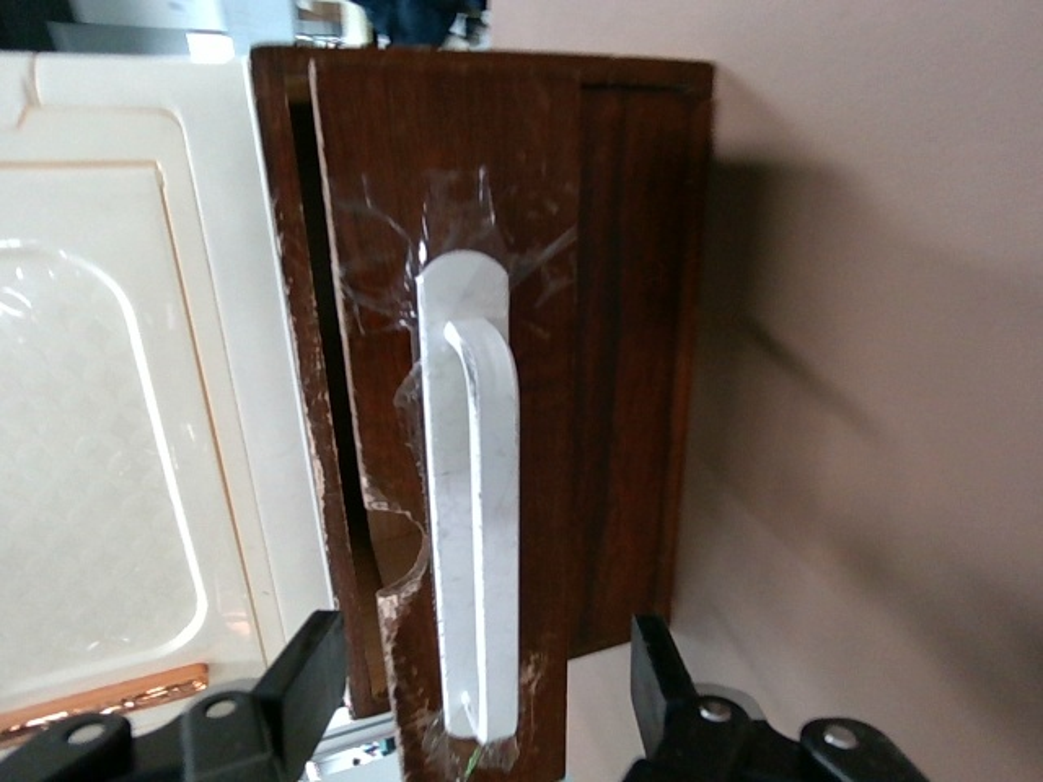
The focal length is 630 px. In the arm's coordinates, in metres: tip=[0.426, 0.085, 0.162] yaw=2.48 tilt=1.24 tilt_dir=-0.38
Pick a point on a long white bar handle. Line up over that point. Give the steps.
Long white bar handle: pixel (468, 491)
Spot straight below the gripper: (962, 476)
Offset right in the picture ≈ -0.054 m
Offset up in the picture ≈ -0.002 m
Picture right, in the arm's axes = (cos(yaw), sin(yaw)) = (cos(2.48), sin(2.48)) = (-0.789, 0.614)
Picture up, in the arm's axes = (-sin(yaw), cos(yaw)) = (-0.614, -0.789)
Move = offset right × picture right + offset up × picture up = -0.054 × (-0.789, 0.614) + (-0.002) × (-0.614, -0.789) = (0.044, -0.032) m
Goal = tip + move = (0.426, 0.085) + (0.044, -0.032) = (0.470, 0.053) m
Length of the move = √(0.044² + (-0.032)²) = 0.054 m
Lined up before the move (within 0.02 m)? 0.054 ≥ 0.02, so no
